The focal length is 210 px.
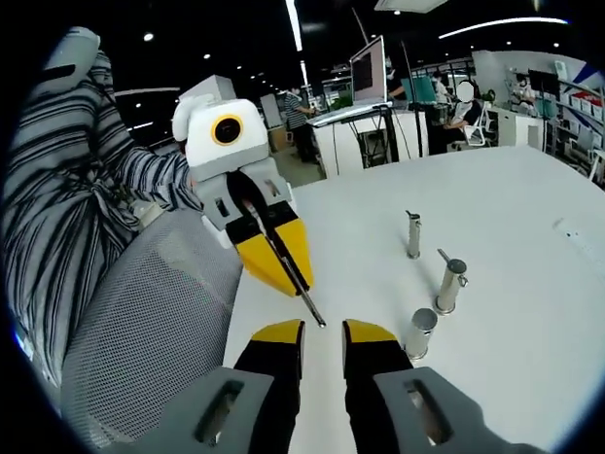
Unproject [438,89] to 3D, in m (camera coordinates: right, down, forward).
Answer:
(2.412, -2.518, 2.483)

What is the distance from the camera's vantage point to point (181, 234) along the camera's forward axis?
304mm

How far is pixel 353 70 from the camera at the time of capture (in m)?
0.68

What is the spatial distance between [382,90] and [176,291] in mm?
716

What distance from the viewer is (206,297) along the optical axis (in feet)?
0.91

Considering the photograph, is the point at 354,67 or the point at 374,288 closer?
the point at 374,288

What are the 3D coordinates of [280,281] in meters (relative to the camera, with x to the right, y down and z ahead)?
(-0.014, 0.033, 0.123)

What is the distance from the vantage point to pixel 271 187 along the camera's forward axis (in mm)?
172

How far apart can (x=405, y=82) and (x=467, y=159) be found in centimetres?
143.2

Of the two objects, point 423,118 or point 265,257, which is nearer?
point 265,257

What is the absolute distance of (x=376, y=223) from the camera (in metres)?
0.34

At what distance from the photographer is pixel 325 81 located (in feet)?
12.21

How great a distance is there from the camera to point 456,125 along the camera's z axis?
5.046ft

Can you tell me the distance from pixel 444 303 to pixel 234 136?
0.25 m

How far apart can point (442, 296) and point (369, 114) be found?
58.8cm

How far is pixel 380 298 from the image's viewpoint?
8.40 inches

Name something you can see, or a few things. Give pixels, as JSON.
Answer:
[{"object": "cotter pin", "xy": [312, 307]}]

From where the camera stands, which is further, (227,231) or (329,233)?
(329,233)
